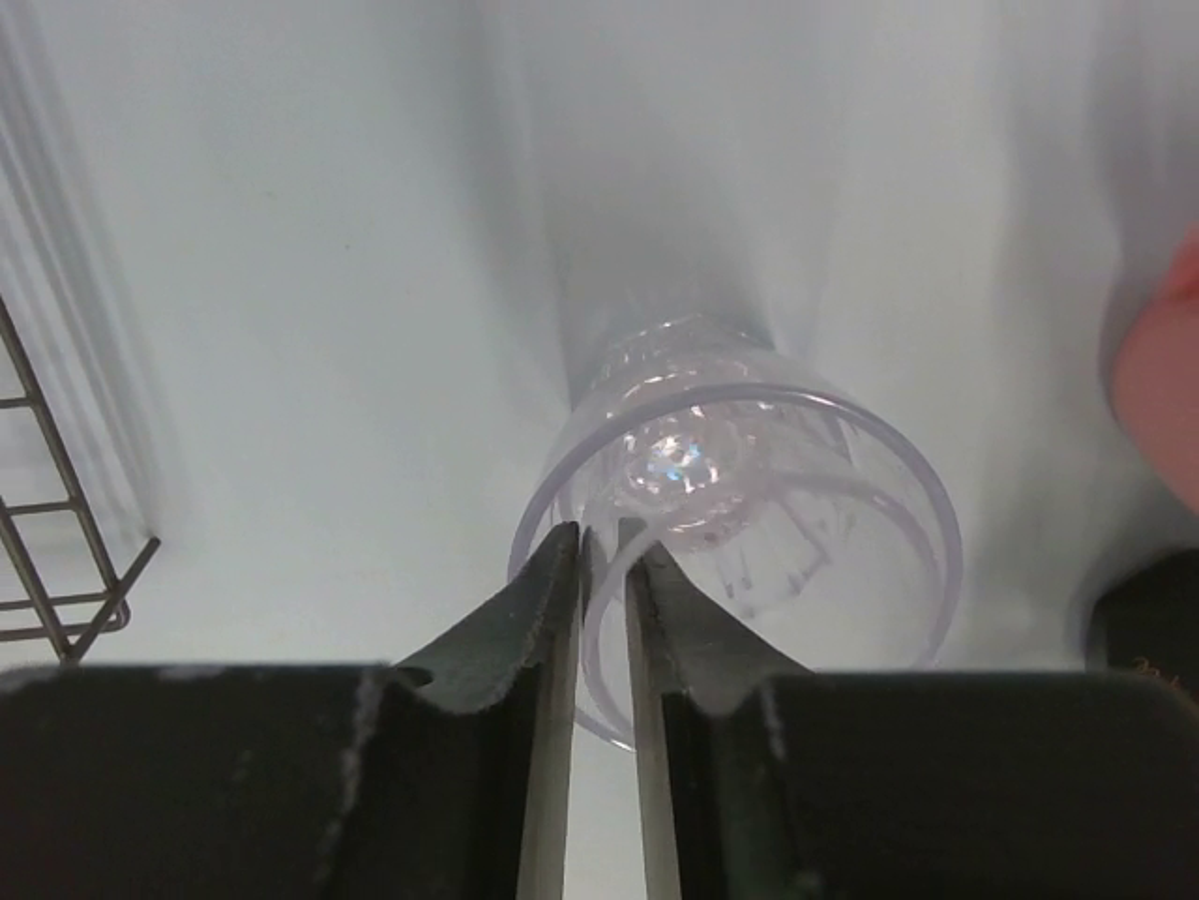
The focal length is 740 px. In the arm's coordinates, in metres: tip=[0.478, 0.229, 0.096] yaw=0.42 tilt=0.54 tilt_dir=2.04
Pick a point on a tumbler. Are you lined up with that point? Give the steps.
Tumbler: at (752, 497)
Spot straight below the gripper: (613, 426)
Offset right in the image ~ 0.041 m
Offset up in the image ~ -0.018 m
Image right, in the arm's axes = (cos(yaw), sin(yaw)) = (cos(0.42), sin(0.42)) = (0.913, 0.408)
Image up, in the arm's axes = (-sin(yaw), cos(yaw)) = (-0.408, 0.913)
Move = offset right * image right + offset up * image up = 0.041 * (0.913, 0.408) + (-0.018) * (-0.408, 0.913) = (0.045, 0.000) m
New position = tip + move = (0.478, 0.229) + (0.045, 0.000) = (0.523, 0.229) m
Distance to move = sqrt(0.045**2 + 0.000**2) = 0.045 m
Lined up (within 0.02 m)? 0.045 >= 0.02, so no
